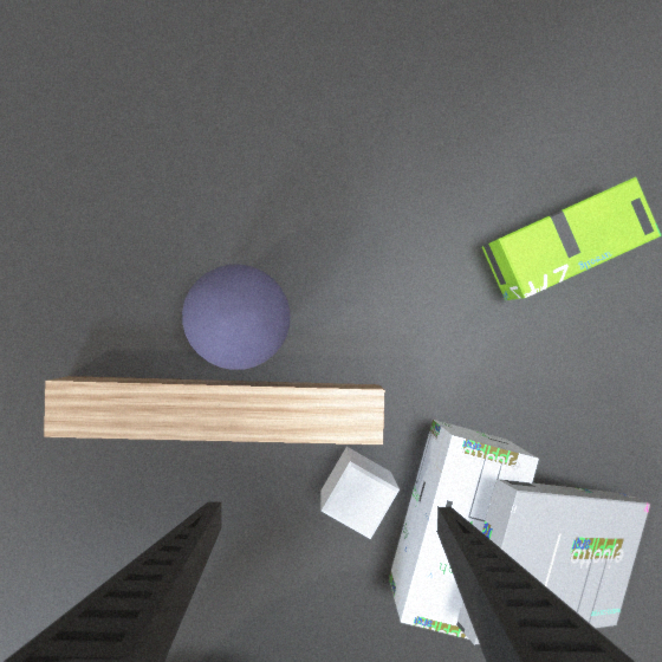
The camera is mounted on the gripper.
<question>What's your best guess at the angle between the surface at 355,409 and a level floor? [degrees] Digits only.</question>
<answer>0</answer>
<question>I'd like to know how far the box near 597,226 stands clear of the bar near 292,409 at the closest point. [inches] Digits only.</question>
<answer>2.8</answer>
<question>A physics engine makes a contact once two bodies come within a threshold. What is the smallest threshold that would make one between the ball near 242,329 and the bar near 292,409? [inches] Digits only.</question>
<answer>0.3</answer>
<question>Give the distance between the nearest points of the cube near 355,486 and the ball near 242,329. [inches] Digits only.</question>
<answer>2.1</answer>
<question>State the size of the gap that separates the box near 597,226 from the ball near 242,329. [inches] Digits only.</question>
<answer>3.6</answer>
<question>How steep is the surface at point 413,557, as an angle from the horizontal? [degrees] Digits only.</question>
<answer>88</answer>
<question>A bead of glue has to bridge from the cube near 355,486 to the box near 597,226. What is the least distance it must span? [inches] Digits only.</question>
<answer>3.8</answer>
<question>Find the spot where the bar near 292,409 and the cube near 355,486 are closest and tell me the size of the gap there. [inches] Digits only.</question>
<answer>0.2</answer>
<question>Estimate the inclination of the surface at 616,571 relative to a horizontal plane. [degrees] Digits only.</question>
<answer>24</answer>
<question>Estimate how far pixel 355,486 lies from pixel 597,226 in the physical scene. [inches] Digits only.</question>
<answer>5.9</answer>
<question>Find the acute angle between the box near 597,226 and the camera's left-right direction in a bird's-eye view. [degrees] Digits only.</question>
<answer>24</answer>
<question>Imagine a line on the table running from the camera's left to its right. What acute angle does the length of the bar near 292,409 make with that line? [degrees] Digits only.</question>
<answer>2</answer>
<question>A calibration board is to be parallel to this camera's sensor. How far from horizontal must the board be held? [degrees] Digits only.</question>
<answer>2</answer>
